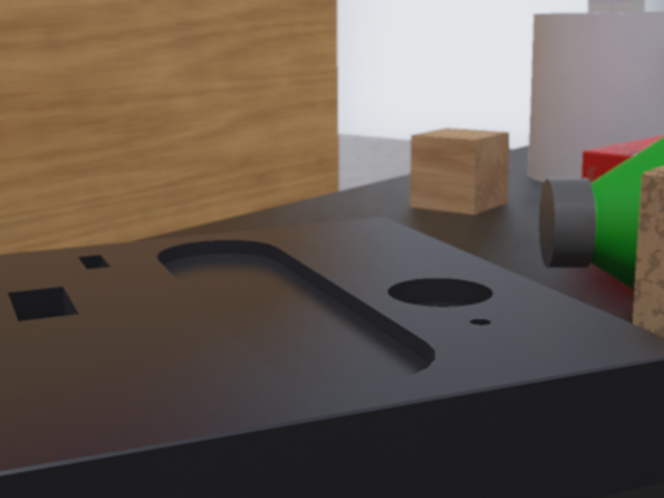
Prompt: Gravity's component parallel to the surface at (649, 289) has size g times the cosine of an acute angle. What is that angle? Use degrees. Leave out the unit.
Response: 0

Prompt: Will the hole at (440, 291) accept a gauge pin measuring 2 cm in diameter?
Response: yes

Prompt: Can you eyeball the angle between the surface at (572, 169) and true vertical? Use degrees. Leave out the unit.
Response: 0

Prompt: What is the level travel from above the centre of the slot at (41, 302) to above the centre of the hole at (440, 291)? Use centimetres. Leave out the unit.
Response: 10

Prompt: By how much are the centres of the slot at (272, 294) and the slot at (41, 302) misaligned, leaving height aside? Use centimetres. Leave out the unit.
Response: 6

